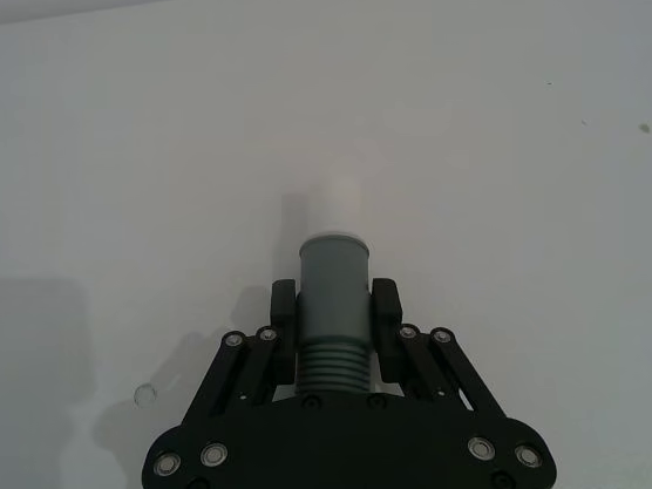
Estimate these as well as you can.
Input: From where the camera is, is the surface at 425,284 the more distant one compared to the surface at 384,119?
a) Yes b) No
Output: b)
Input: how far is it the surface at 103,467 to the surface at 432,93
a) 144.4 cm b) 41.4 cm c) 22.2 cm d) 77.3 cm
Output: c)
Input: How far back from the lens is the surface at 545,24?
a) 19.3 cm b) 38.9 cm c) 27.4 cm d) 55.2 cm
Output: c)
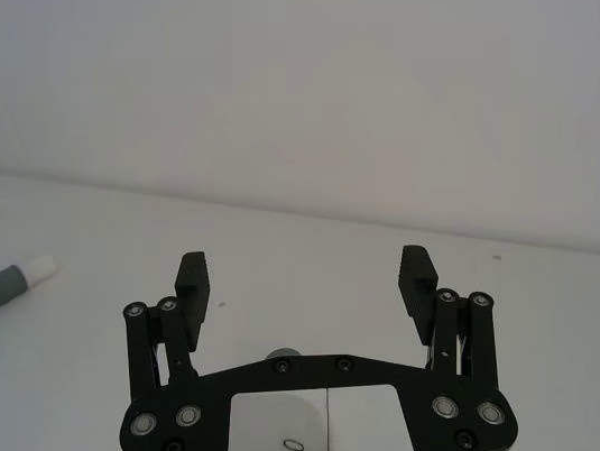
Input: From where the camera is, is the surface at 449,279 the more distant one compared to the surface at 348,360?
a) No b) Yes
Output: b)
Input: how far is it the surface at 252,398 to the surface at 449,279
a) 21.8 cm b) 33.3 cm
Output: b)
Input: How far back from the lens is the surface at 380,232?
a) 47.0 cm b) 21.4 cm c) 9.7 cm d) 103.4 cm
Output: a)
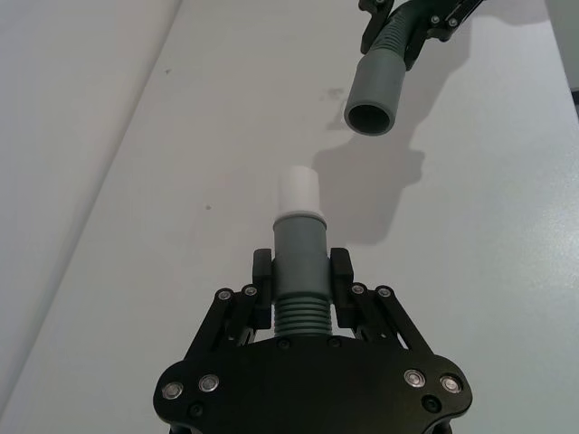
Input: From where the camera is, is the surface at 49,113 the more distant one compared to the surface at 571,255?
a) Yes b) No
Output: a)
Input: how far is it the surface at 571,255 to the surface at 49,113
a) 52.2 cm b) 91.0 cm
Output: a)
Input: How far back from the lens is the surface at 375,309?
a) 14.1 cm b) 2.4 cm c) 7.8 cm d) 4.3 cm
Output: a)
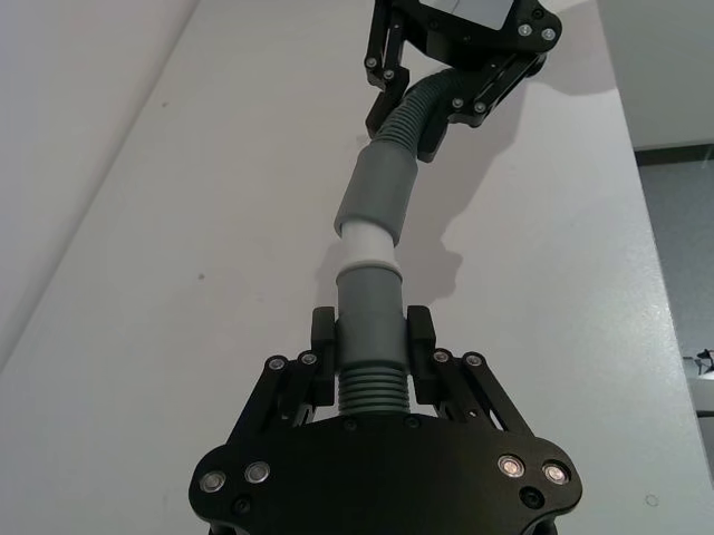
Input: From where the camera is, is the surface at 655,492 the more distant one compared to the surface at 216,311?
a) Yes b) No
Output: b)
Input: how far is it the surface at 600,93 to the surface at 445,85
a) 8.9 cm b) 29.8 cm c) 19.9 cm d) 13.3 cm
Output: b)
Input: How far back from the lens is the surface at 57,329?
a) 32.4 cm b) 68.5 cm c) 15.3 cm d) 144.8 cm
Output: a)
